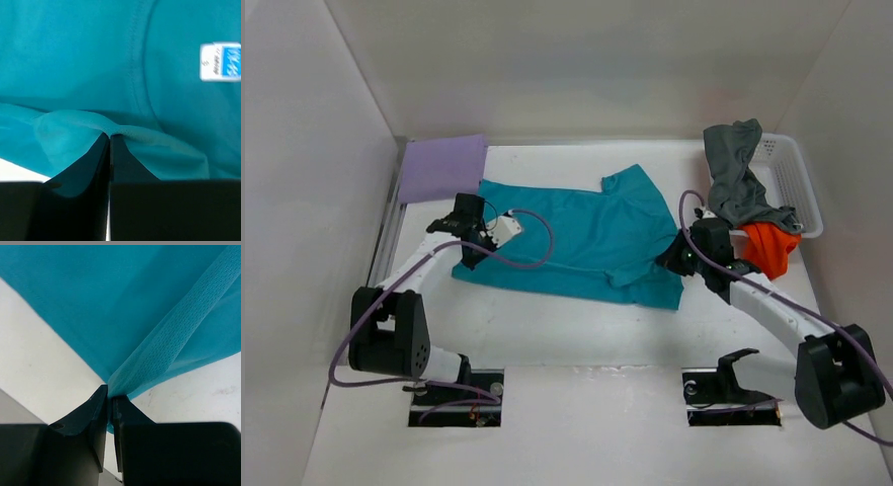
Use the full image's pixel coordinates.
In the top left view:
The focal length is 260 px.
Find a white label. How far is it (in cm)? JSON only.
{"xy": [222, 62], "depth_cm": 17.9}
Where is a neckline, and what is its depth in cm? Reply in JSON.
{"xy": [142, 53], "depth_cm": 20.9}
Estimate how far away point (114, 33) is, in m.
0.221
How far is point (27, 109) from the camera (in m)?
0.289
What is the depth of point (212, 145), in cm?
18.7
